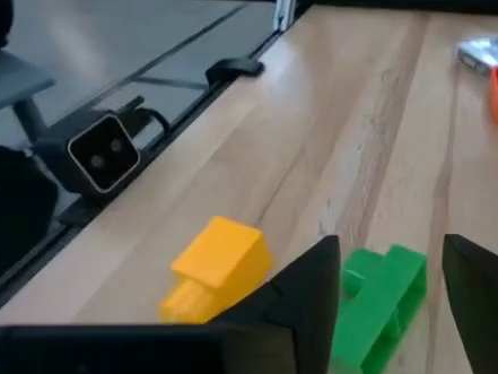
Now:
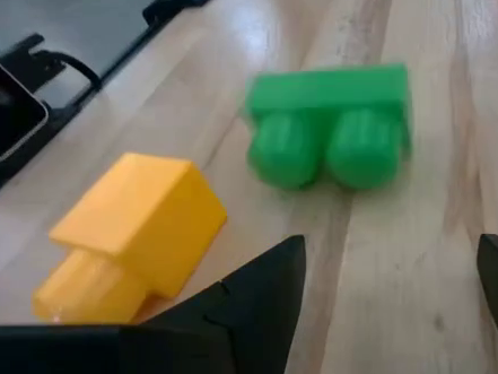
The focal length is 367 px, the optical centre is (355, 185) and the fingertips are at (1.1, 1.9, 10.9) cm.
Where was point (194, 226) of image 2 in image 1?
[254, 271]
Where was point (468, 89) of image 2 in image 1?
[446, 204]
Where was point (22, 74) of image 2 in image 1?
[127, 127]
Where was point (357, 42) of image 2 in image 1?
[374, 141]
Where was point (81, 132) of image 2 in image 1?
[158, 175]
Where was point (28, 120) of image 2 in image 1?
[127, 163]
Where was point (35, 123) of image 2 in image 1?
[130, 166]
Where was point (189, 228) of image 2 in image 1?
[251, 272]
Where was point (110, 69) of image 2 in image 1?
[178, 122]
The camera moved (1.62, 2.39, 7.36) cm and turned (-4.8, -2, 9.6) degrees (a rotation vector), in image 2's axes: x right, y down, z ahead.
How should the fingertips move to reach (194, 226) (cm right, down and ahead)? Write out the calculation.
Match in image 1: (254, 271)
Lens distortion: small
Without the rotation = (254, 271) rotated by (4.8, 2, -9.6) degrees = (282, 253)
Shift in x = 282 − 194 = 88 px
Pixels from centre = 282 − 355 = -73 px
Depth = (focal length × move right − pixels from centre × move ahead) ÷ shift = (367 × 1.62 − (-73) × 7.36) ÷ 88 = (594.54 − (-537.28)) ÷ 88 = 1131.82 ÷ 88 = 12.9 cm
Right of the camera = (x − centre x) × depth ÷ focal length = (194 − 355) × 12.9 ÷ 367 = -5.7 cm
Down from the camera = (y − centre y) × depth ÷ focal length = (226 − 185) × 12.9 ÷ 367 = 1.4 cm
Offset = (right, down, depth) − fingertips = (-5.7, 1.4, 12.9) − (1.1, 1.9, 10.9) = (-6.8, -0.5, 2.0) cm
Is that point where the fingertips would close? no
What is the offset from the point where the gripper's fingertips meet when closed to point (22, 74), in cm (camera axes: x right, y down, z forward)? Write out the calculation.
Match in image 1: (127, 127)
Lens distortion: small
Without the rotation = (127, 127) rotated by (4.8, 2, -9.6) degrees = (133, 134)
Shift in x = 133 − 22 = 111 px
Pixels from centre = 133 − 355 = -222 px
Depth = (focal length × move right − pixels from centre × move ahead) ÷ shift = (367 × 1.62 − (-222) × 7.36) ÷ 111 = (594.54 − (-1633.92)) ÷ 111 = 2228.46 ÷ 111 = 20.1 cm
Right of the camera ≈ -18.5 cm
Down from the camera ≈ -6.2 cm
Offset = (right, down, depth) − fingertips = (-18.5, -6.2, 20.1) − (1.1, 1.9, 10.9) = (-19.6, -8.1, 9.2) cm
Is that point where the fingertips would close? no
